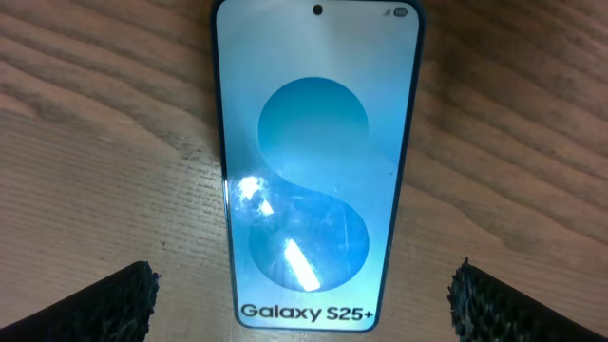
Looking down the gripper's axis, the fingertips are behind the phone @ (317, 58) by 5 centimetres.
In the camera picture, the jaws need to travel toward the phone by going up.
